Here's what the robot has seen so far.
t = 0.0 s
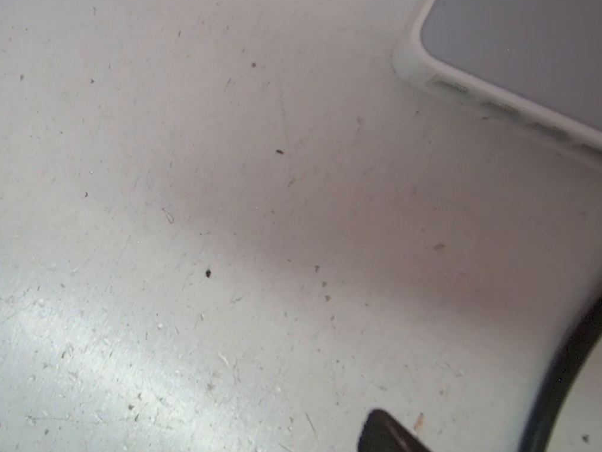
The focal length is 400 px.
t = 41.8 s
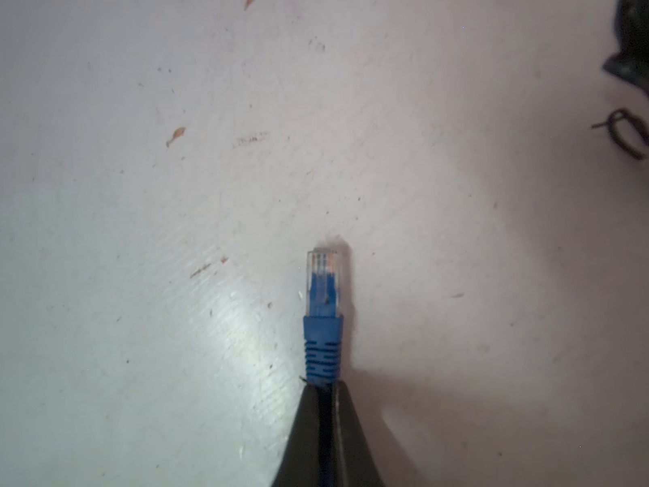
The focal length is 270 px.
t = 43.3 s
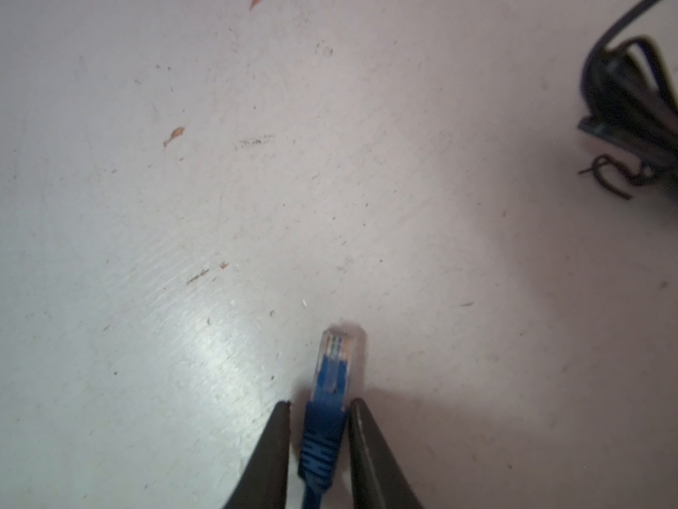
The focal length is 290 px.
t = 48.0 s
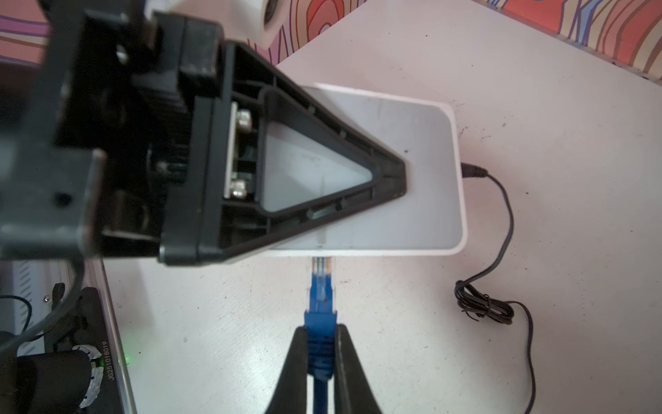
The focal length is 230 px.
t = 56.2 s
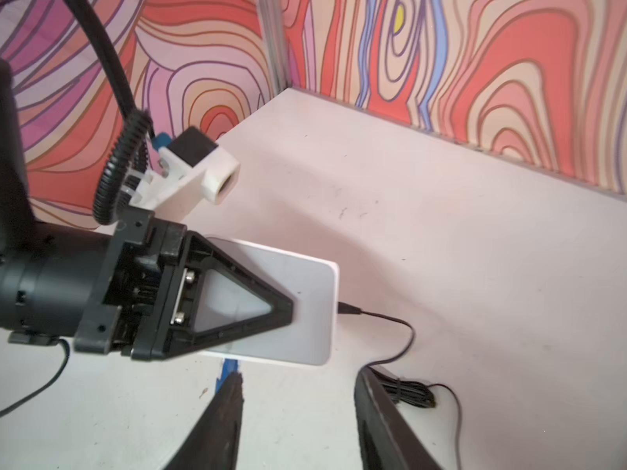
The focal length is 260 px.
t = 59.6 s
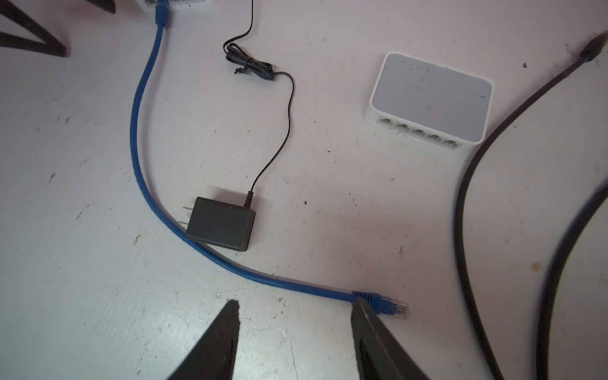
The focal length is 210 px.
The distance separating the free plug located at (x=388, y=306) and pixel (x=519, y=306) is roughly 10.5cm.
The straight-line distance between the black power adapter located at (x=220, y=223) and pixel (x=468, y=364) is 22.2cm.
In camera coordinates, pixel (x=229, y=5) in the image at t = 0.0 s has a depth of 15.8cm.
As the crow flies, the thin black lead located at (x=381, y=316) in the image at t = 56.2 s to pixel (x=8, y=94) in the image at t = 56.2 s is 30.8cm.
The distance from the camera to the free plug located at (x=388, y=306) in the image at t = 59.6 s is 17.5cm.
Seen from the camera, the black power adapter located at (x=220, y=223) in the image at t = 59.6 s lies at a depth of 17.8cm.
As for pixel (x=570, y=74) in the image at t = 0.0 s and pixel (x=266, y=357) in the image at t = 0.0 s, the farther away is pixel (x=266, y=357) in the image at t = 0.0 s.
